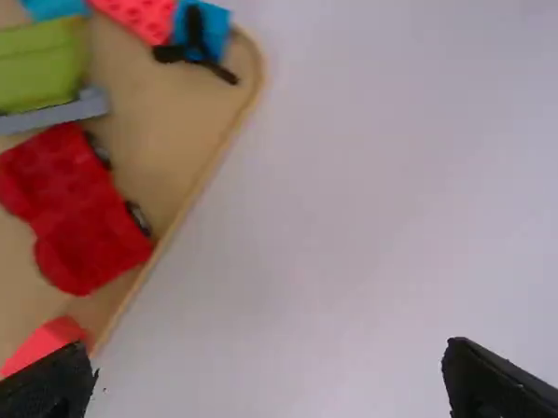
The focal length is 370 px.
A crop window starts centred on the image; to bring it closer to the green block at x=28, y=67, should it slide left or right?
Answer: Left.
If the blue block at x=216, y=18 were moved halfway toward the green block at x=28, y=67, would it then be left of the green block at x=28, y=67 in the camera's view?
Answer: No.
